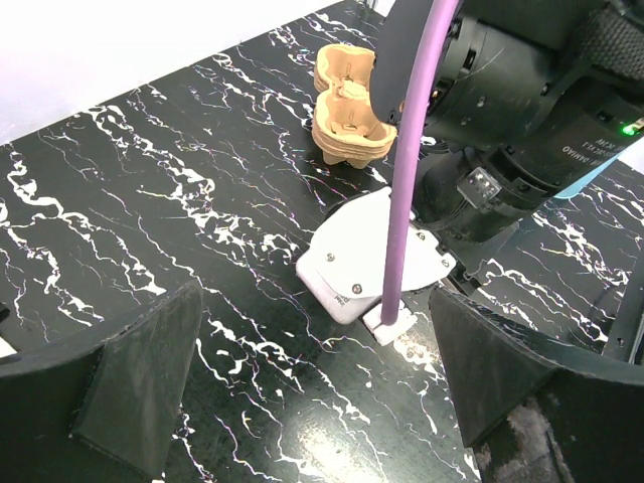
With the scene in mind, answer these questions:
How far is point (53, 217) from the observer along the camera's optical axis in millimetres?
431

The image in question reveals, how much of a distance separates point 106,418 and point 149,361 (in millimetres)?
21

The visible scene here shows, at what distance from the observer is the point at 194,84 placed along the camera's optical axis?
0.591m

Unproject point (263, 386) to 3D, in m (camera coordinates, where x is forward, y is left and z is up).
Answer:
(0.377, 0.058, -0.137)

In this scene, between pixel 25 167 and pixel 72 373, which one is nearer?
pixel 72 373

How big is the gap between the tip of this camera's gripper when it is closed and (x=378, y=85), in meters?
0.089

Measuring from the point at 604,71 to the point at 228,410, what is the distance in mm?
361

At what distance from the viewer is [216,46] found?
2.086 ft

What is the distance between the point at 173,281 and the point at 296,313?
5.33 inches

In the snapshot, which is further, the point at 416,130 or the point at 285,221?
the point at 285,221

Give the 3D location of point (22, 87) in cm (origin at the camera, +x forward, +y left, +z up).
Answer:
(45.0, 34.9, 18.3)

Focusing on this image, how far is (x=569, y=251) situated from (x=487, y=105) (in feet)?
1.644

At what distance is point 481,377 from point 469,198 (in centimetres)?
11.8

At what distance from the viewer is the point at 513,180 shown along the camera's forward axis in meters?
0.189

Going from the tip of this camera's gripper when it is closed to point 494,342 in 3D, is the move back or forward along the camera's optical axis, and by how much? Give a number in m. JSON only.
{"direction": "back", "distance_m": 0.053}

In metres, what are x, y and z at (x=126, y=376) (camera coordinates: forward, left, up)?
(0.090, 0.046, -0.030)

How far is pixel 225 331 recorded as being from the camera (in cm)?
39.9

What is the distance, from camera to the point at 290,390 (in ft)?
1.245

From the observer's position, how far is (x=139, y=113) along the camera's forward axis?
53.9cm

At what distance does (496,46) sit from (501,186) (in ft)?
0.255

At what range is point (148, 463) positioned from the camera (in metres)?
0.103

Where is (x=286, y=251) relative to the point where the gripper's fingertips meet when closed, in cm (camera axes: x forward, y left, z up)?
(31.4, 4.2, 1.2)

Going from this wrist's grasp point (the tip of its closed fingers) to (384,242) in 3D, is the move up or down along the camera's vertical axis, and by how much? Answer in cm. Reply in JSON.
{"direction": "up", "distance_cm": 2.1}

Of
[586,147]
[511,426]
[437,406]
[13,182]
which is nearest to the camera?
[511,426]

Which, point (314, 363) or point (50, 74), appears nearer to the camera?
point (314, 363)

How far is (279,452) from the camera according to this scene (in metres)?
0.349

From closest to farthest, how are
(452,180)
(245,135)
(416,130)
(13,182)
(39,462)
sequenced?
(39,462)
(416,130)
(452,180)
(13,182)
(245,135)
